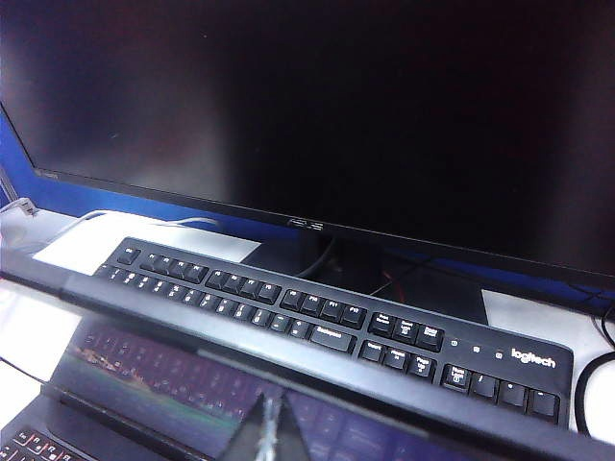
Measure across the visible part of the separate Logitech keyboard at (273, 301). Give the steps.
Actual size ≈ 43.2 cm
Edge pixels: (112, 255), (570, 388)
Size in the image = √((570 − 112)² + (388 − 255)²) = 477 px
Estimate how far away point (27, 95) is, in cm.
37.6
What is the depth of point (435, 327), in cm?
34.6
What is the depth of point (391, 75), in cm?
22.8
